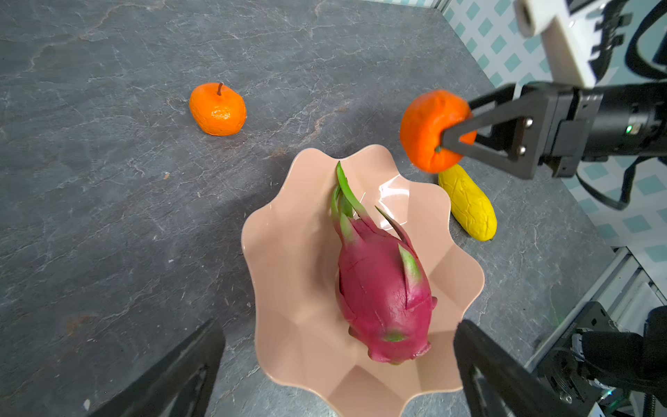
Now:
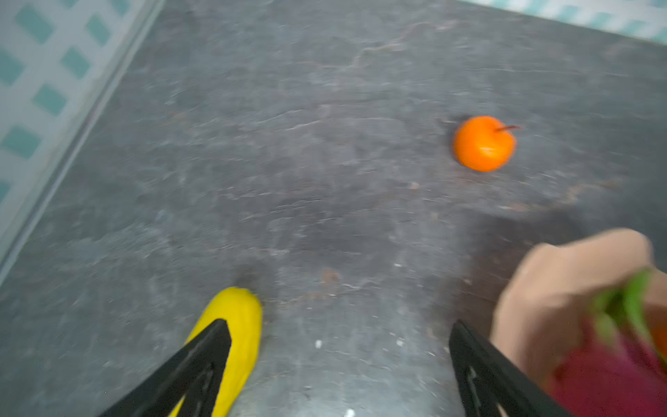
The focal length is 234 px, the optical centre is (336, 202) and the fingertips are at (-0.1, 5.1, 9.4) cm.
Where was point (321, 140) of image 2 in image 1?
[4, 174]
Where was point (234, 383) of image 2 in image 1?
out of view
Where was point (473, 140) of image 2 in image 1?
[203, 108]
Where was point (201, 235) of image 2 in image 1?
out of view
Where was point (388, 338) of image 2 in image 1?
[182, 336]
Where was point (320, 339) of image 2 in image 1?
[87, 398]
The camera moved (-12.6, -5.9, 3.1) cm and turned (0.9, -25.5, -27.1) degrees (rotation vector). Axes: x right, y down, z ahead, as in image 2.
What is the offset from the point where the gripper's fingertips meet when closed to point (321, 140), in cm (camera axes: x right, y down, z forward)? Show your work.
Same point in image 1: (4, 174)
Lens distortion: small
With the camera's turn undone = (4, 174) rotated by (-0.9, 25.5, 27.1) degrees = (231, 106)
Parallax in x = 231 - 321 = -90 px
Pixels from centre = 231 - 336 = -105 px
Depth = (focal length * move right - pixels from centre * move ahead) / parallax = (234 * (-12.6) - (-105) * 3.1) / (-90) = (-2948.4 - (-325.5)) / (-90) = -2622.9 / (-90) = 29.1 cm
Right of the camera ≈ -1.8 cm
Down from the camera ≈ -7.2 cm
Offset = (right, down, depth) - fingertips = (-1.8, -7.2, 29.1) - (-0.1, 5.1, 9.4) = (-1.7, -12.3, 19.7) cm
If I closed now, would that point be between the fingertips? no
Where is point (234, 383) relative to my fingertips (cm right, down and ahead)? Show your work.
Same point in image 1: out of view, so can't triangulate
Depth by eye ≈ 17.5 cm
Right of the camera ≈ -7.6 cm
Down from the camera ≈ 12.7 cm
Offset = (right, down, depth) - fingertips = (-7.6, 12.7, 17.5) - (-0.1, 5.1, 9.4) = (-7.5, 7.6, 8.1) cm
If I closed now, would that point be between the fingertips? no
